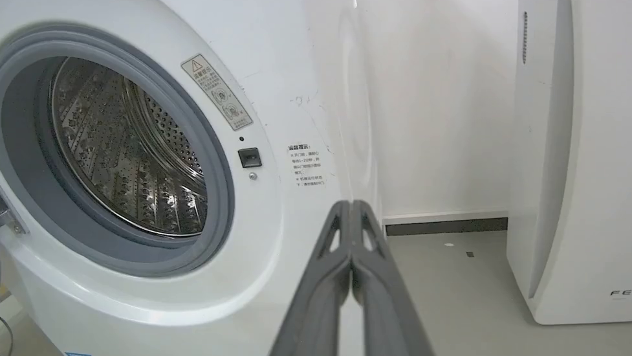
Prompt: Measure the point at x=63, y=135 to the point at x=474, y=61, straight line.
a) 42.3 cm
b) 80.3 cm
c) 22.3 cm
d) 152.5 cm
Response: b

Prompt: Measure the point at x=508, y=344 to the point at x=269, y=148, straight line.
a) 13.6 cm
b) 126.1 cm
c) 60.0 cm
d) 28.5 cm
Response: c

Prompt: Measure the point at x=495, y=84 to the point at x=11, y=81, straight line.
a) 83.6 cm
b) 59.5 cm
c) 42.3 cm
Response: a

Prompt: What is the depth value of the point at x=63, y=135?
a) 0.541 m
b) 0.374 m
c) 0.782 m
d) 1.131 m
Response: a

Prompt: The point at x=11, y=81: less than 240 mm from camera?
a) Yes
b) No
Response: b

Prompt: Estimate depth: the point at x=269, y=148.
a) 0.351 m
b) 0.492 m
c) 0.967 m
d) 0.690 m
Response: a

